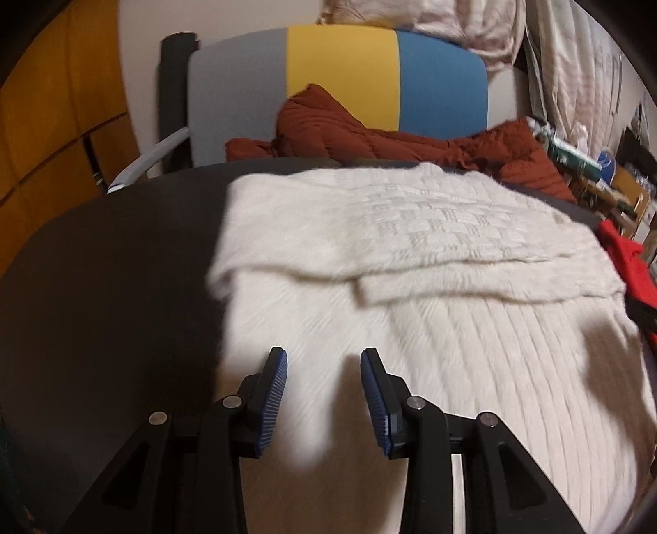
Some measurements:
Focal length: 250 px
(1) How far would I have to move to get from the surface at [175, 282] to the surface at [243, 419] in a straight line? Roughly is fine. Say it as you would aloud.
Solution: Seventeen centimetres
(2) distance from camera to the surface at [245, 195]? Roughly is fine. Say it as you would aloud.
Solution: Twenty-one centimetres
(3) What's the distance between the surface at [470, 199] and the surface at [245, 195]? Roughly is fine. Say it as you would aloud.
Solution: Twenty-five centimetres
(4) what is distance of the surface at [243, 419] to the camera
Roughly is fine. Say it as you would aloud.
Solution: Seven centimetres
